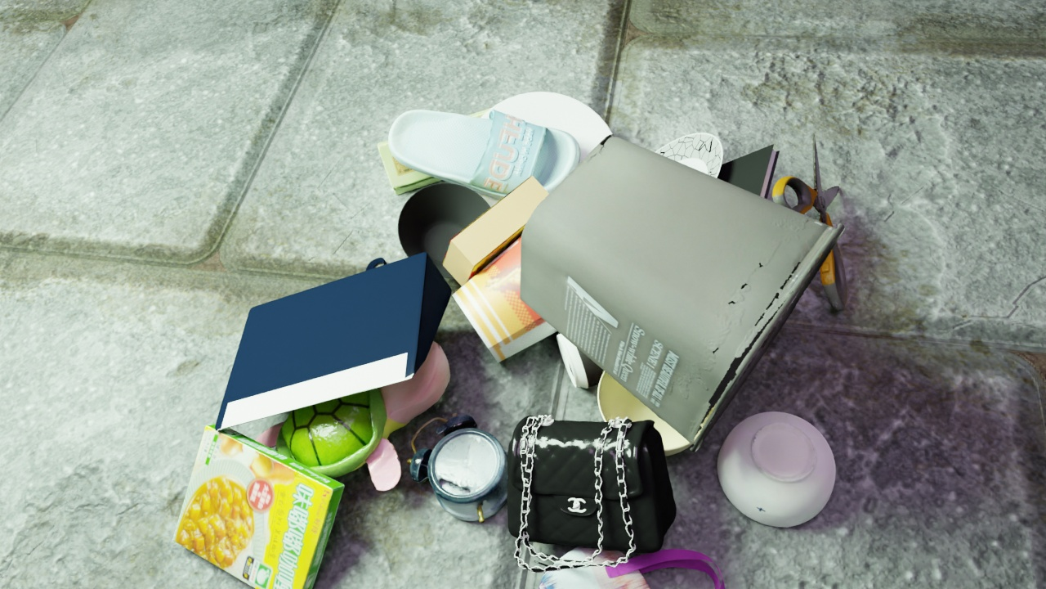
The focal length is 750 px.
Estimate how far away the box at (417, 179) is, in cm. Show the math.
Edge pixels: (376, 146), (489, 110)
Real span ≈ 16.4 cm
Apparent span = √((489 − 376)² + (146 − 110)²) = 119 px
Depth = focal length × real span ÷ apparent span = 750 × 16.4 ÷ 119 = 103.4 cm
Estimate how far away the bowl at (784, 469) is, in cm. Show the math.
Edge pixels: (717, 469), (836, 469)
Real span ≈ 11.8 cm
Apparent span = 836 − 717 = 119 px
Depth = focal length × real span ÷ apparent span = 750 × 11.8 ÷ 119 = 74.4 cm
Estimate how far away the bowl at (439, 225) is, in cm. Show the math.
Edge pixels: (453, 184), (410, 256)
Real span ≈ 10.6 cm
Apparent span = √((453 − 410)² + (256 − 184)²) = 84 px
Depth = focal length × real span ÷ apparent span = 750 × 10.6 ÷ 84 = 94.6 cm
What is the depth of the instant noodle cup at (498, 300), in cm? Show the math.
Edge pixels: (489, 263), (538, 342)
Real span ≈ 10.6 cm
Apparent span = √((538 − 489)² + (342 − 263)²) = 93 px
Depth = focal length × real span ÷ apparent span = 750 × 10.6 ÷ 93 = 85.5 cm
